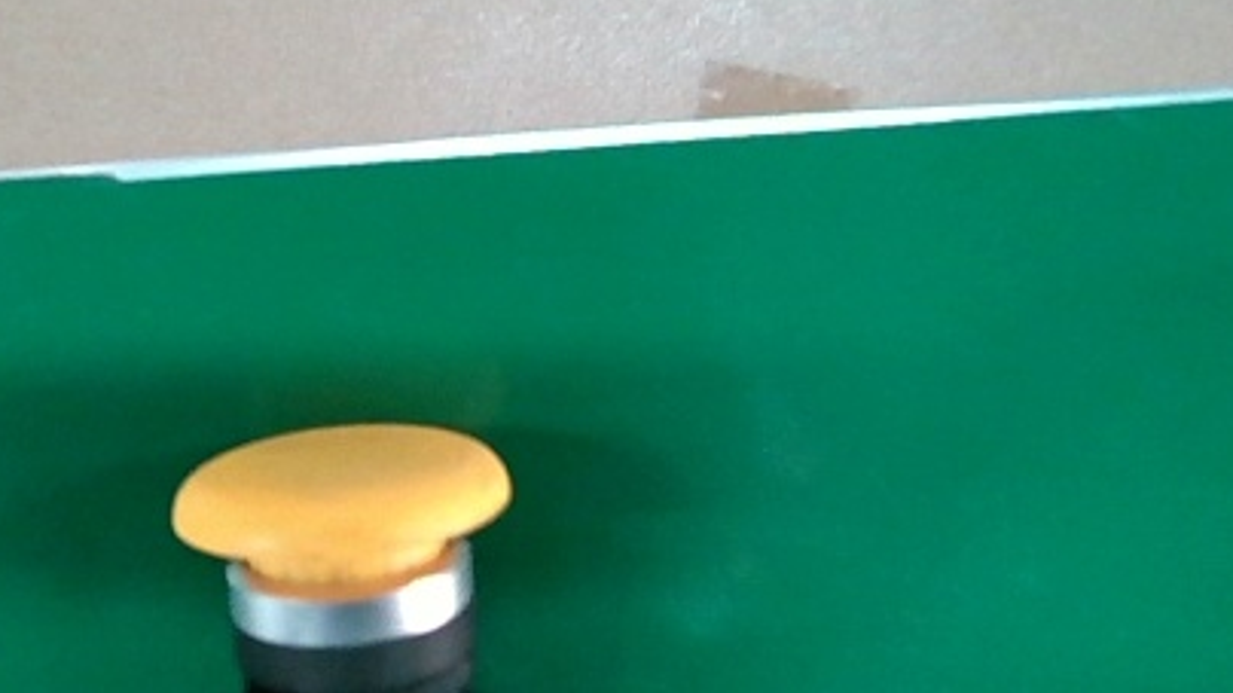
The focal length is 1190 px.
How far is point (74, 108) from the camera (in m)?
0.220
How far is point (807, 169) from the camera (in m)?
0.148
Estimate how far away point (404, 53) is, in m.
0.218
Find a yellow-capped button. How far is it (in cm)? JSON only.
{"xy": [334, 514], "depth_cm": 13.3}
